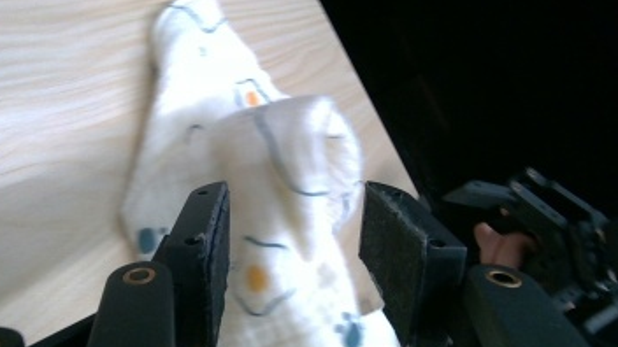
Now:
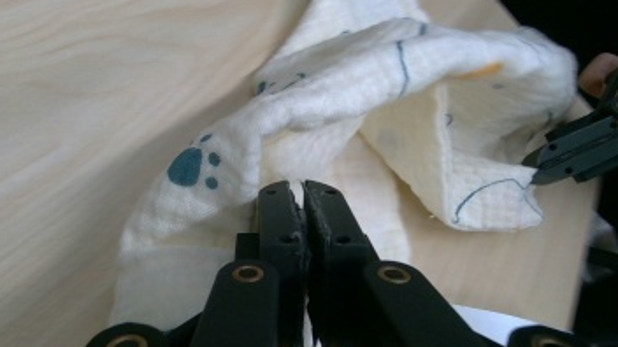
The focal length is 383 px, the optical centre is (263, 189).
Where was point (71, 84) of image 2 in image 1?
[9, 211]
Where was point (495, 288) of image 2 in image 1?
out of view
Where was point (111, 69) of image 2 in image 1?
[55, 196]
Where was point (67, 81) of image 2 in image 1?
[6, 207]
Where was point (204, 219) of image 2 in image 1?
out of view
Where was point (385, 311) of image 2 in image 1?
on the gripper
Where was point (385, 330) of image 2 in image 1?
on the gripper
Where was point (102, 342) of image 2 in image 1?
on the gripper
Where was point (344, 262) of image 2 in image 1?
on the gripper
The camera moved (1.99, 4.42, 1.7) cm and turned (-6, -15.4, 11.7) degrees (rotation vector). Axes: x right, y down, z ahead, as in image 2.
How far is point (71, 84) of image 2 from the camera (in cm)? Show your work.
Same point in image 1: (9, 211)
Lens distortion: small
Corrected for the turn = (9, 211) rotated by (6, 15.4, -11.7) degrees = (142, 206)
Shift in y = 206 - 84 = 122 px
Pixels from centre = 206 - 189 = 17 px
Depth = (focal length · move down - pixels from centre · move ahead) / shift = (383 · 4.42 - 17 · 1.7) / 122 = (1692.86 - 28.9) / 122 = 1663.96 / 122 = 13.6 cm
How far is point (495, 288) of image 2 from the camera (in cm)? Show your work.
Same point in image 1: out of view, so can't triangulate
Estimated depth ≈ 19.4 cm
